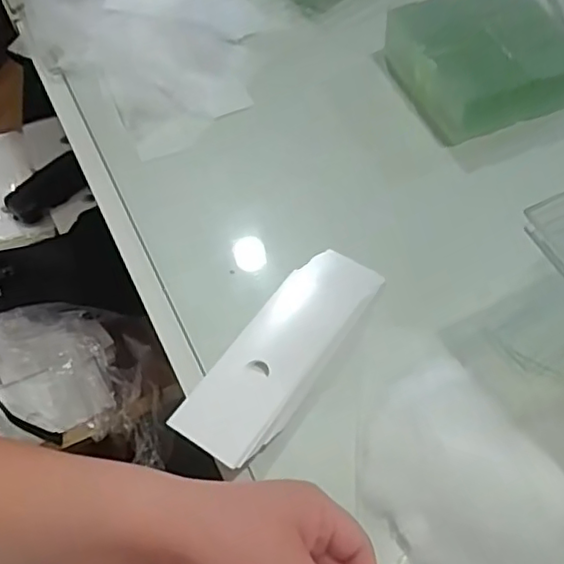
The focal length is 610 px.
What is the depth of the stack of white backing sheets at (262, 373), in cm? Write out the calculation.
Edges: (362, 264), (205, 452)
True size ~ 17.1 cm
Apparent size = sqrt((362 - 205)**2 + (452 - 264)**2) = 245 px
Depth = focal length * true size / apparent size = 610 * 17.1 / 245 = 42.6 cm
